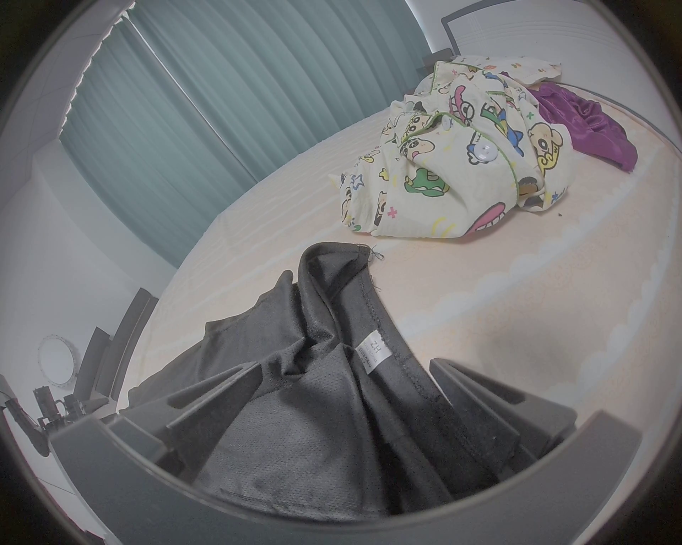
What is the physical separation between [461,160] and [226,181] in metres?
1.765

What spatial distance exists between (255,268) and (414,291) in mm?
228

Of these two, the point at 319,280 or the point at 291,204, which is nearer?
the point at 319,280

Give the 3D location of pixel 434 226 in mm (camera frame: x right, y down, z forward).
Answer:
(68, -34, 123)

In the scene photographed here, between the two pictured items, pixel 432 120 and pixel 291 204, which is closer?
pixel 432 120

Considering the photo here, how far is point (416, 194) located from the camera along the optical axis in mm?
134

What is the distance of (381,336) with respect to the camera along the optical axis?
11.0cm

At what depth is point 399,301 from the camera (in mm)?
123

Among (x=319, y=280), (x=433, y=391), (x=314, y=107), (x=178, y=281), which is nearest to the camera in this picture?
(x=433, y=391)

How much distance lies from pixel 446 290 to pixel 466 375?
5.7cm

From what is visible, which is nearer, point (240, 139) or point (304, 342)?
point (304, 342)

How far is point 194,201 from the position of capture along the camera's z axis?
139.4cm

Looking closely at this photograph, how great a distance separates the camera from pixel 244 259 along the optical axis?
31.1 cm

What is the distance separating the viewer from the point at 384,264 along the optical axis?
14.9cm

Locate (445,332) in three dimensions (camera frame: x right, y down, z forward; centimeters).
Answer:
(6.1, 3.5, 9.6)

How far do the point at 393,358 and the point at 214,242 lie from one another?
2.321 ft

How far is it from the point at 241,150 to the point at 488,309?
1.682m

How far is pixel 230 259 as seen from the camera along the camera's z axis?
0.351 meters

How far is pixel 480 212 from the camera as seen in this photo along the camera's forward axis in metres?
0.098

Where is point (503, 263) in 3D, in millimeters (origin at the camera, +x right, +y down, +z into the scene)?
(109, -6, 99)

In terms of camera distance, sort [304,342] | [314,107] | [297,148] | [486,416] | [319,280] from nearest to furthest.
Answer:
1. [486,416]
2. [304,342]
3. [319,280]
4. [314,107]
5. [297,148]

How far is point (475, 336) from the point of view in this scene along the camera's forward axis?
0.086 meters

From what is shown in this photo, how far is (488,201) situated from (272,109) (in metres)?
1.539
